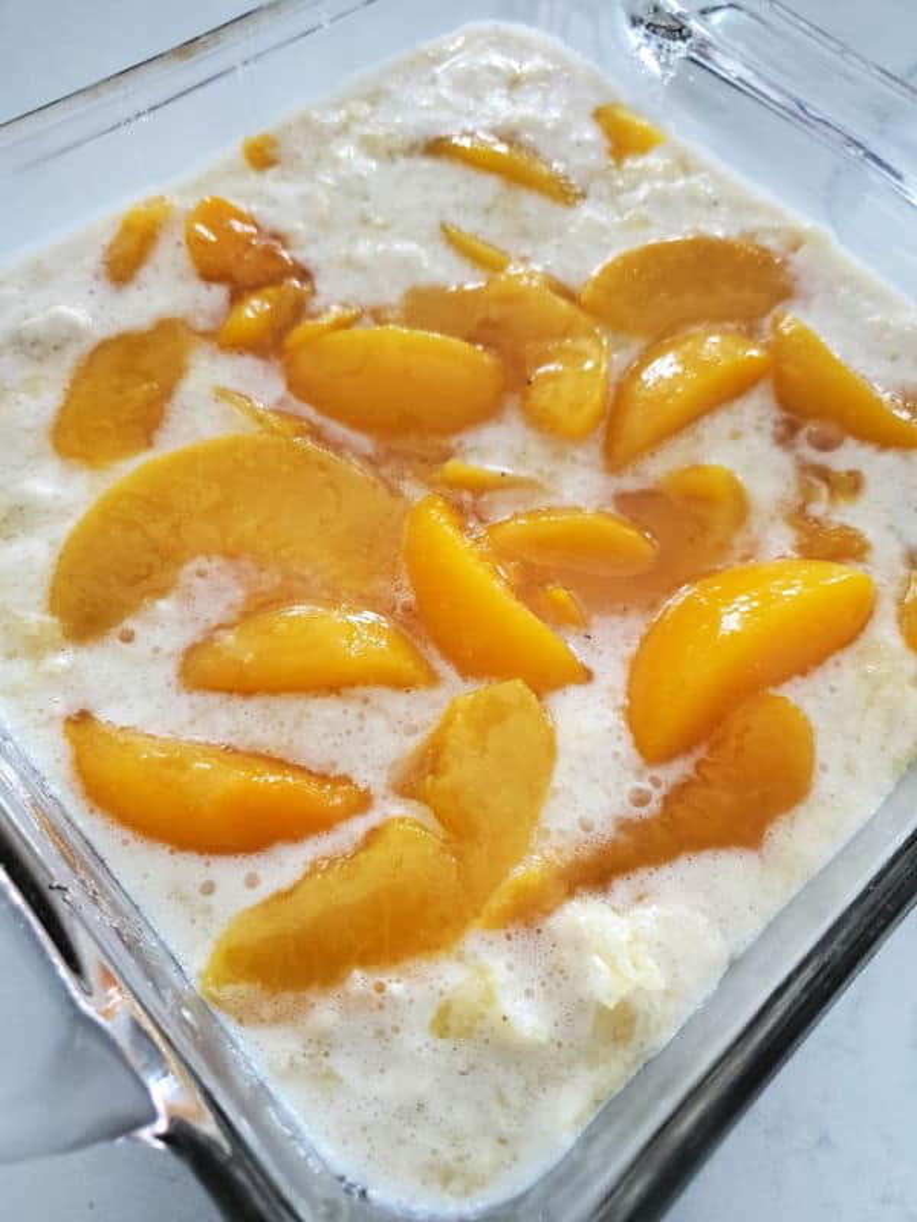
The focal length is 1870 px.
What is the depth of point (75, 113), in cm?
42.7
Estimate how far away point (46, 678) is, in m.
0.360
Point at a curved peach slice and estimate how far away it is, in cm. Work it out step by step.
Pixel: (228, 524)
Opposite edges: (60, 555), (396, 497)
Size in pixels = √((396 - 60)² + (555 - 497)²) = 341 px
Actual size ≈ 6.8 cm
Depth = focal length × actual size / size in pixels = 1870 × 6.8 / 341 = 37.3 cm
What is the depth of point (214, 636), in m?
0.363
